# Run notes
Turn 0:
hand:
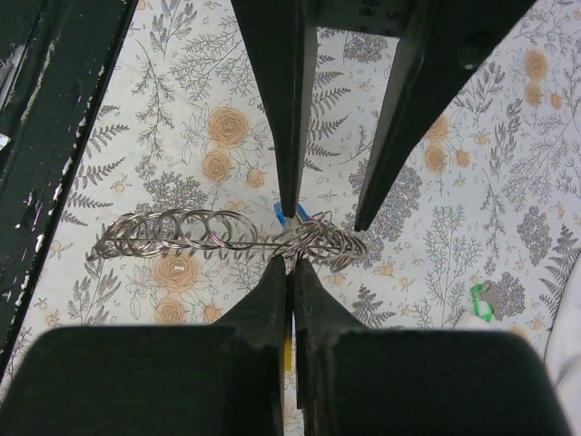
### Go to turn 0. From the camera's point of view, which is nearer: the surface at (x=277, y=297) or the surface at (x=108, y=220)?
The surface at (x=277, y=297).

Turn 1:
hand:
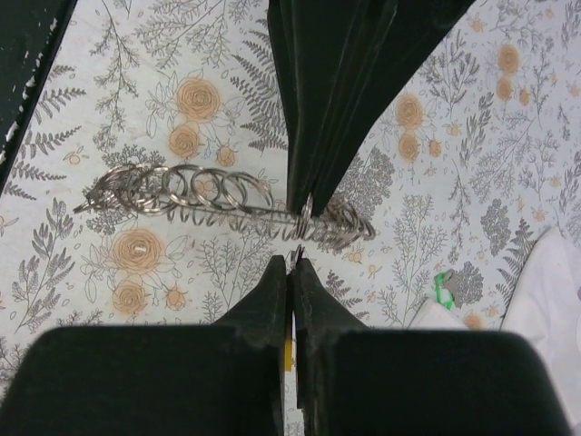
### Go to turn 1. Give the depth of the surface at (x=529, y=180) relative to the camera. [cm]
48.7 centimetres.

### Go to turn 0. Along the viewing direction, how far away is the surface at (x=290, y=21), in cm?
8.9 centimetres.

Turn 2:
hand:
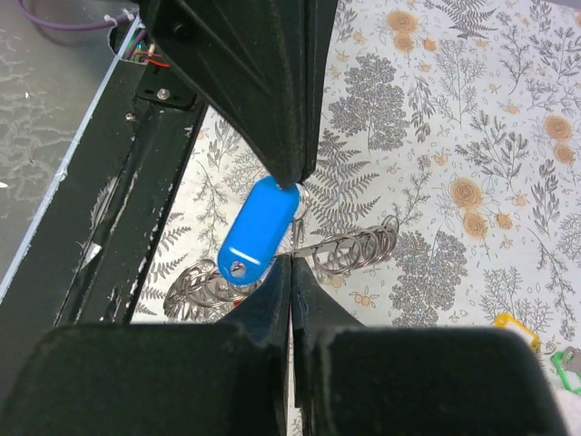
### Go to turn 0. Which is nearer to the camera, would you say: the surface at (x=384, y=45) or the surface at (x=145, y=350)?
The surface at (x=145, y=350).

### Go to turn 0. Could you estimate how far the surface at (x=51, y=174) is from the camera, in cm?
30.7 centimetres.

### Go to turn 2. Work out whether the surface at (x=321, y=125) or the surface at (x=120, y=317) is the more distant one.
The surface at (x=321, y=125).

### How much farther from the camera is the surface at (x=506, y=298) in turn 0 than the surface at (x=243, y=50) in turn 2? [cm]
31.4 centimetres.

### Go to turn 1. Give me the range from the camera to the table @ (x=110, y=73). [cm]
29.8 centimetres.

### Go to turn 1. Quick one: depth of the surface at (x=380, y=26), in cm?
8.3 centimetres.

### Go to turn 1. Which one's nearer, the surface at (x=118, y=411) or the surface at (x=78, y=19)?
The surface at (x=118, y=411).

